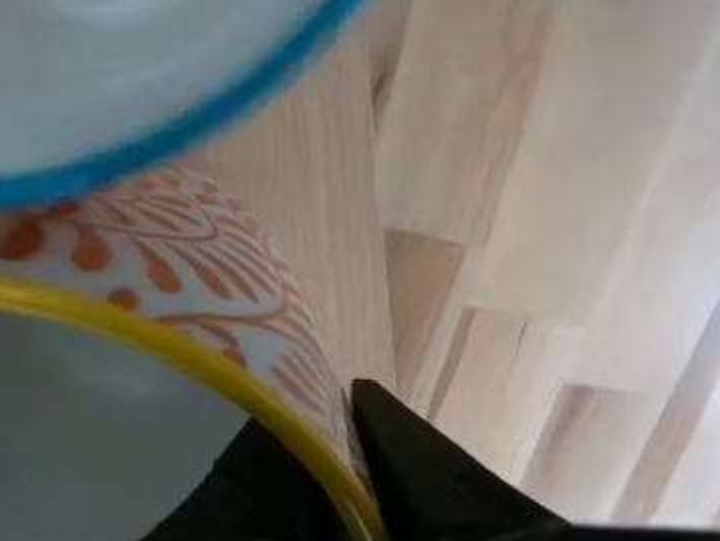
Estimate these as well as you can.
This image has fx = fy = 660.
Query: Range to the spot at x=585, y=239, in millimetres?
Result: 232 mm.
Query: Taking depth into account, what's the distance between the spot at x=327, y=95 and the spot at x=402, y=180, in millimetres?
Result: Roughly 62 mm in a straight line.
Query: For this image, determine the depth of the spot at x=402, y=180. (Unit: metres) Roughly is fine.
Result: It's roughly 0.21 m from the lens.
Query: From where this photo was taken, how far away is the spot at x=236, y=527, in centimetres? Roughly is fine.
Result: Looks like 6 cm.
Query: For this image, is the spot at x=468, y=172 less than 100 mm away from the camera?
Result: no
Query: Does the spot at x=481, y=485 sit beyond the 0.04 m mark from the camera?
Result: yes
